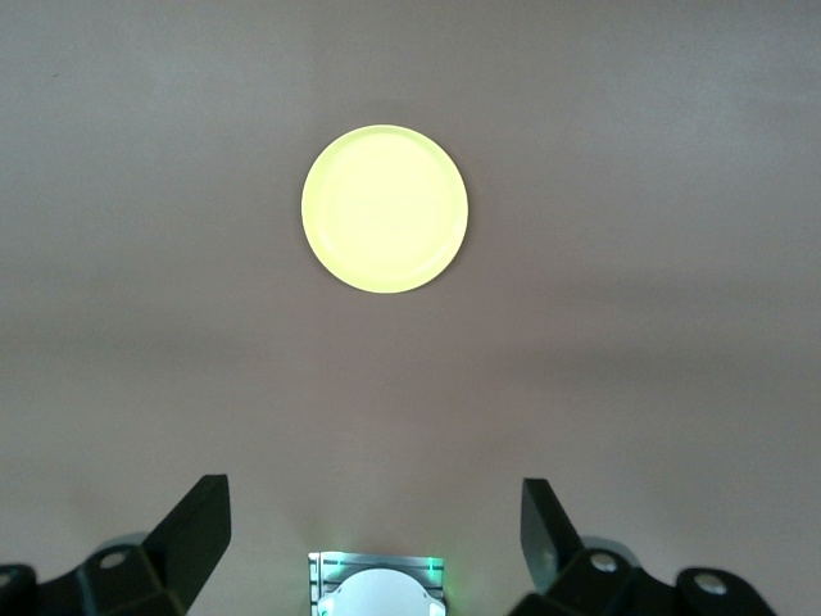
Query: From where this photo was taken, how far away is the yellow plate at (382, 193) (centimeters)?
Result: The depth is 56.1cm.
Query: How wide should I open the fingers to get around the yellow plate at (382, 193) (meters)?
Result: It measures about 0.184m.
